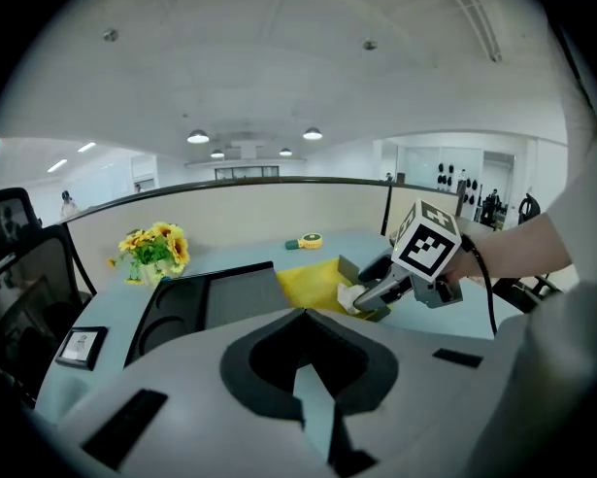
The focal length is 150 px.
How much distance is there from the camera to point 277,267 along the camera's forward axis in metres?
0.45

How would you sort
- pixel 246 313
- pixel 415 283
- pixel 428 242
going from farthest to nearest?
pixel 246 313
pixel 415 283
pixel 428 242

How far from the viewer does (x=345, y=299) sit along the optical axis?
283 mm

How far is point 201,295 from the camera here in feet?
0.74

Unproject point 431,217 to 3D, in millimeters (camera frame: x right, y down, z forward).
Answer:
(162, -27, 141)

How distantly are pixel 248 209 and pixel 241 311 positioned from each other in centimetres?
44.1

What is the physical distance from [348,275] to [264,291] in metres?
0.23

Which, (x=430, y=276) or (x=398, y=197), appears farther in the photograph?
(x=398, y=197)

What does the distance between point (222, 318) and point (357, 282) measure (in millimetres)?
311

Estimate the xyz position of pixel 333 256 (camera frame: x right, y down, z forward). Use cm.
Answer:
(12.2, 6.0, 50.1)

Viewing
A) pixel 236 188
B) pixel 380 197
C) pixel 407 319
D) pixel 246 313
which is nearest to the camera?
pixel 246 313

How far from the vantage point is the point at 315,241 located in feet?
1.78

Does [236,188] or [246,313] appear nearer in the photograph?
[246,313]

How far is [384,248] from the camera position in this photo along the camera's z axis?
0.54 m

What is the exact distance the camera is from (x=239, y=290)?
0.860 feet

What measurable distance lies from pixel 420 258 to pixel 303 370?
0.761 ft

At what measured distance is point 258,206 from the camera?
584 mm

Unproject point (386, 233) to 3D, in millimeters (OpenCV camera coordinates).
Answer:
(624, -37, 939)

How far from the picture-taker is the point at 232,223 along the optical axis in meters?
0.57

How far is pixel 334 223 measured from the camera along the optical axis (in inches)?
29.84

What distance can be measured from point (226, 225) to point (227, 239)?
6.0cm

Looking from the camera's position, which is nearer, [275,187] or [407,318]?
[407,318]

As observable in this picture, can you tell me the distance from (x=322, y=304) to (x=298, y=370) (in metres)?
0.15
